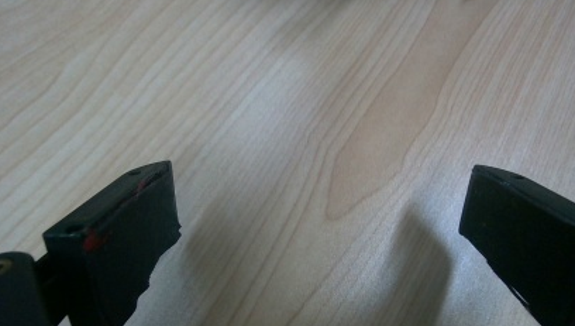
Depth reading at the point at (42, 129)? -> 12.3 centimeters
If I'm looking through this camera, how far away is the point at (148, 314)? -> 9.6 centimeters
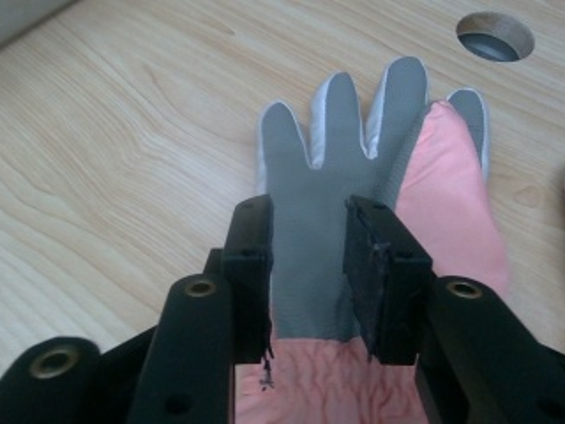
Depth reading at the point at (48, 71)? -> 23.8 centimeters
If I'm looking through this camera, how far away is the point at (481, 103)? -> 19.1 centimeters
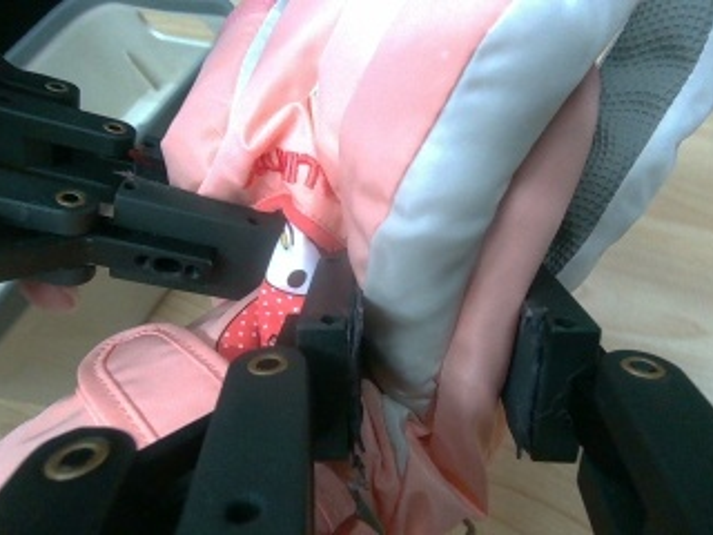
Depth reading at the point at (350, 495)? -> 8.2 centimeters
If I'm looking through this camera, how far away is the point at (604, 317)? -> 22.0 centimeters
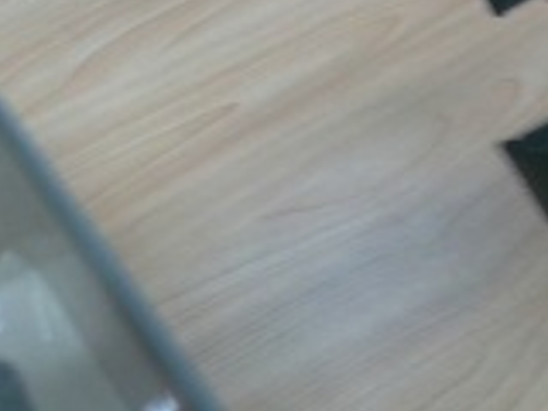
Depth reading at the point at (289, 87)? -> 34.9 centimeters
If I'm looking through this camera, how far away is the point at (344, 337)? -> 27.6 centimeters
